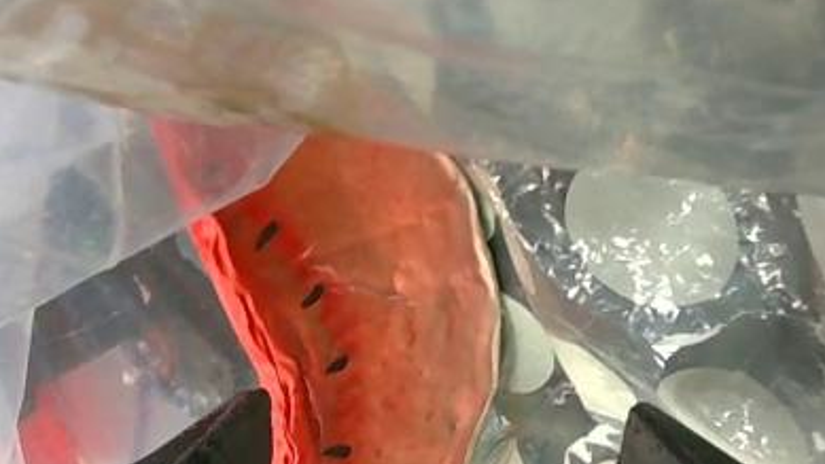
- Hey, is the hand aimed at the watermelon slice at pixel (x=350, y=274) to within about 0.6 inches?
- no
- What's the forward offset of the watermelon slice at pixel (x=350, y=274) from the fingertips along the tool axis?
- 2.1 inches
